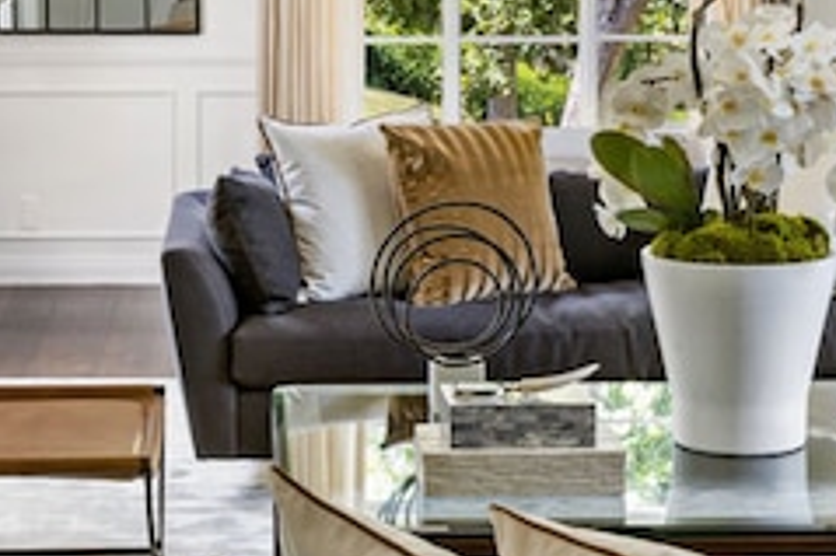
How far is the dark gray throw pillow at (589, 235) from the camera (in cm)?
653.1
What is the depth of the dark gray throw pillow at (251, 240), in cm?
610.9
